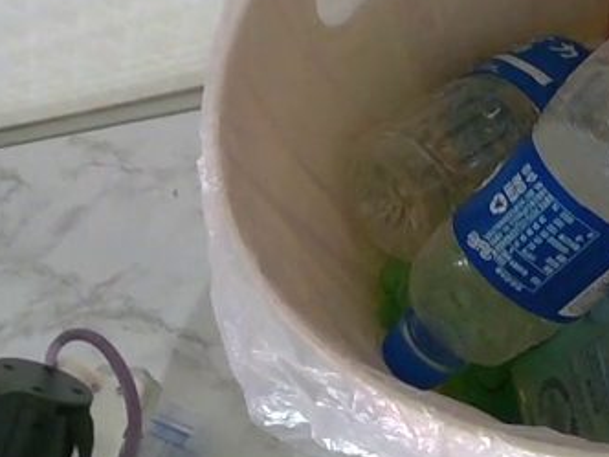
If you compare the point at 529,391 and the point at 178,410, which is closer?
the point at 529,391

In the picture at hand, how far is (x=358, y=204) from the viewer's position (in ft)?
1.101

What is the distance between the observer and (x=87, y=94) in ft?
2.496

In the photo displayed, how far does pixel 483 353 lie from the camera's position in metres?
0.275

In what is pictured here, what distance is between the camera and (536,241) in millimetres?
244

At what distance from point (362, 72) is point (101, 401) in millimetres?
259

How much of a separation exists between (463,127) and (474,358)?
0.332ft

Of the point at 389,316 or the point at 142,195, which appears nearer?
the point at 389,316

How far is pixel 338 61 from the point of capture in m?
0.324

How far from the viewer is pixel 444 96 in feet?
1.109

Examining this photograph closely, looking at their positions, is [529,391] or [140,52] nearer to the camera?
[529,391]

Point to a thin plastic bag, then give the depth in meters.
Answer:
(342,388), 0.193 meters

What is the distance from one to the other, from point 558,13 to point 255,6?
17.2 centimetres

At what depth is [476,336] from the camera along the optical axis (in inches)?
10.73

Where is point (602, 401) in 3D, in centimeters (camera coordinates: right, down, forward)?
(9.6, 5.7, 25.0)

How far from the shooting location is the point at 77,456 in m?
0.359

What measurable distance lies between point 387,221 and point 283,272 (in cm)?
9.6

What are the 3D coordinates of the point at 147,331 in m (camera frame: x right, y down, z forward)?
(-0.134, 0.088, 0.602)
